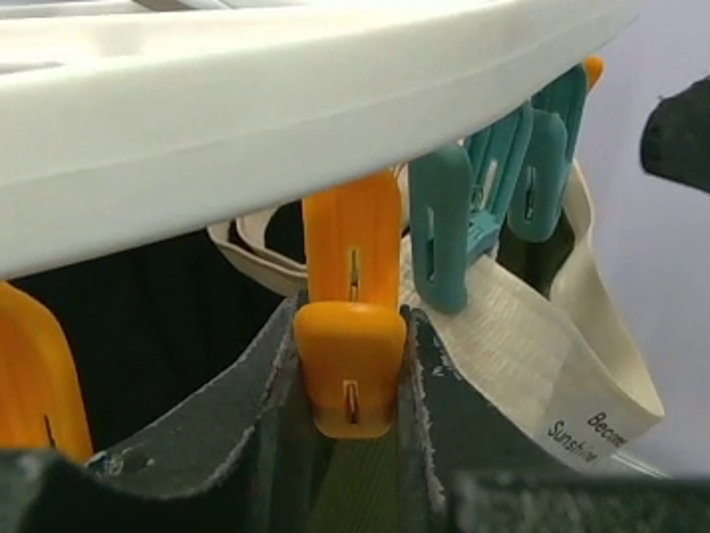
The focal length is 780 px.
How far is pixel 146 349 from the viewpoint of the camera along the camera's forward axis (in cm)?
47.8

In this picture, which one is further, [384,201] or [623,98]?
[623,98]

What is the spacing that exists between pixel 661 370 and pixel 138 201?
823 millimetres

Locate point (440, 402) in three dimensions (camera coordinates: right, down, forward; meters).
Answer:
(0.011, 0.017, 0.097)

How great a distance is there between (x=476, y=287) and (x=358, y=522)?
77mm

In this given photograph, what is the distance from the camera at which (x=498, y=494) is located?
33 millimetres

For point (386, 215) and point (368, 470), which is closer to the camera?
point (386, 215)

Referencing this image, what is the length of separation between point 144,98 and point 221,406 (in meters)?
0.039

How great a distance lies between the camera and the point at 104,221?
79 millimetres

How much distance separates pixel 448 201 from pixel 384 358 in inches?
2.18

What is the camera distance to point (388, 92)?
0.304 feet

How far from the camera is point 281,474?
0.087m

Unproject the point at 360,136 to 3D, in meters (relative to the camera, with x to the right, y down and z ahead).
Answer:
(0.001, -0.016, 0.092)

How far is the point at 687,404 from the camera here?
0.810 meters

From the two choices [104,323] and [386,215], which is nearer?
[386,215]

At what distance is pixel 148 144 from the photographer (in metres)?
0.079

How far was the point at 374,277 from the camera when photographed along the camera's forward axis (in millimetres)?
120
